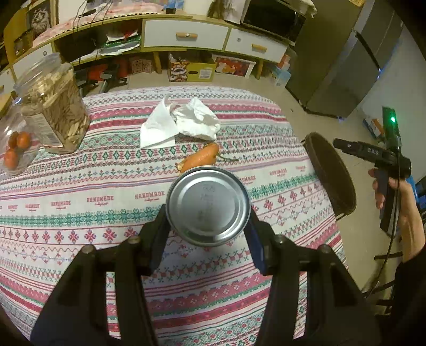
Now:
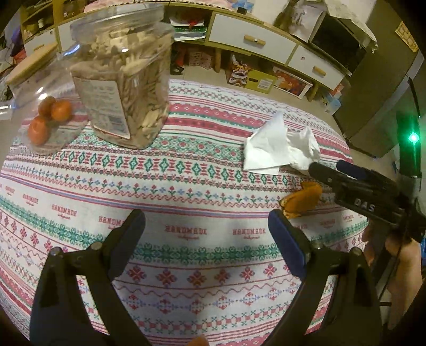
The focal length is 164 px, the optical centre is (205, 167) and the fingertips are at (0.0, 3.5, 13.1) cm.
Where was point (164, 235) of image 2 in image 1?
[87, 205]
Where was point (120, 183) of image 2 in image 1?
[61, 177]
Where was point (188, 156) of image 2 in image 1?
[100, 148]
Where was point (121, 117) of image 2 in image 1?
[52, 133]
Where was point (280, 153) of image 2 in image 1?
[167, 127]
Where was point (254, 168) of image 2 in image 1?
[149, 144]
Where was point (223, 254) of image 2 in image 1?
[128, 214]
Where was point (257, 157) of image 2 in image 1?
[151, 135]
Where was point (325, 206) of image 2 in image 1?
[239, 165]
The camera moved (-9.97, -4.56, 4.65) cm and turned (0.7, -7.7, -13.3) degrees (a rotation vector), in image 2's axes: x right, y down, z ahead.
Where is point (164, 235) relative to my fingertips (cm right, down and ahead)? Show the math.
Same point in image 1: (87, 205)
Lens distortion: large, but it has little effect on this depth
Corrected for the turn = (87, 205) rotated by (-0.7, 7.7, 13.3) degrees = (112, 180)
Shift in y = 180 - 235 = -55 px
Pixels from centre = 180 - 167 = 13 px
Depth = (focal length × move down - pixels from centre × move ahead) / shift = (164 × (-4.56) - 13 × 4.65) / (-55) = (-747.84 - 60.45) / (-55) = -808.29 / (-55) = 14.7 cm
Right of the camera ≈ -4.0 cm
Down from the camera ≈ 6.7 cm
Offset = (right, down, depth) - fingertips = (-4.0, 6.7, 14.7) - (0.0, 3.5, 13.1) = (-4.0, 3.2, 1.6) cm
Would the fingertips close on that exact spot? no
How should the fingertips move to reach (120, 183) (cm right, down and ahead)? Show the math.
Same point in image 1: (61, 177)
Lens distortion: too large to triangulate
Estimated depth ≈ 15.4 cm
Right of the camera ≈ -8.9 cm
Down from the camera ≈ 1.7 cm
Offset = (right, down, depth) - fingertips = (-8.9, 1.7, 15.4) - (0.0, 3.5, 13.1) = (-8.9, -1.8, 2.3) cm
Would the fingertips close on that exact spot? no
